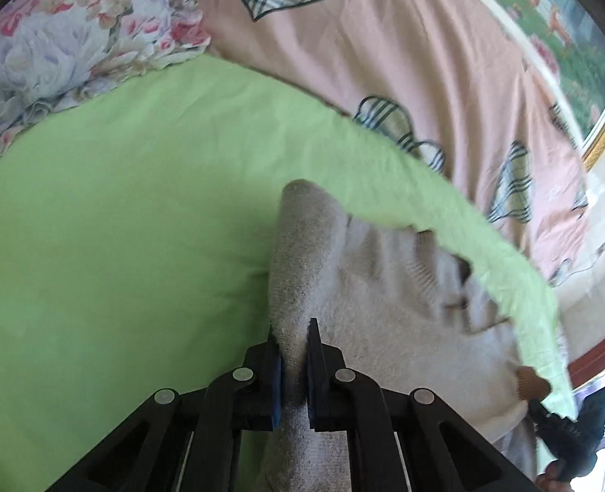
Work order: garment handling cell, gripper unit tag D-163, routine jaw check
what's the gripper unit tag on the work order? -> D-163
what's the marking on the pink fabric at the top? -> It has dark-and-white plaid patches scattered on it.
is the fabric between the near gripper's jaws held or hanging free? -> It's held, pinched between the two black jaws.
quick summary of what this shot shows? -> A black gripper pinches a greyish-brown knit garment over a plain green cloth, with pink patterned and floral fabrics behind and another dark gripper-like device at the right edge.
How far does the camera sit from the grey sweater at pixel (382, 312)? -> 7.5 inches
